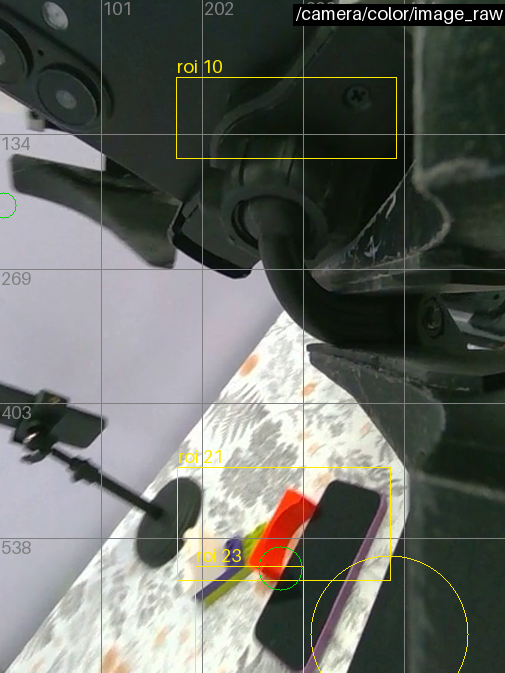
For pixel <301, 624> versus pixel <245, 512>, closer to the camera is pixel <301, 624>.
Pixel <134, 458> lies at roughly 80 cm from the camera.
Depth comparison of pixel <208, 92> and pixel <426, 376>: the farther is pixel <208, 92>.
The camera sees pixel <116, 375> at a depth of 77 cm.
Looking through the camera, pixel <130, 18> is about 10 cm away.
